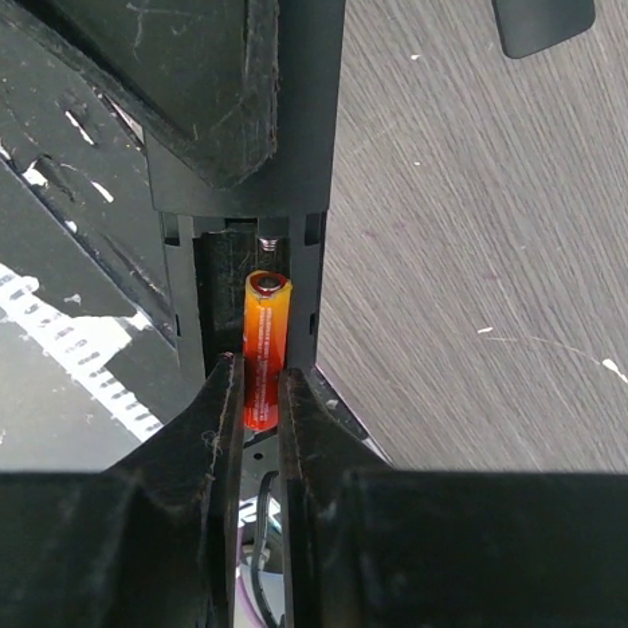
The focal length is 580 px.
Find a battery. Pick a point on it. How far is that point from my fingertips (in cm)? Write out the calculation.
Where the fingertips would meet: at (261, 373), depth ≈ 14.9 cm
Battery: at (267, 286), depth ≈ 13.4 cm
Forward = object depth - fingertip depth = 13.4 - 14.9 = -1.5 cm
Right of the fingertips ≈ 0.2 cm
Down from the fingertips ≈ -2.2 cm
Distance = √(forward² + right² + down²) = √((-1.5)² + 0.2² + (-2.2)²) = 2.7 cm
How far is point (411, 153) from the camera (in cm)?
28.2
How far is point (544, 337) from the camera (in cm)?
33.9
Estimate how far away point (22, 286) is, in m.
0.323
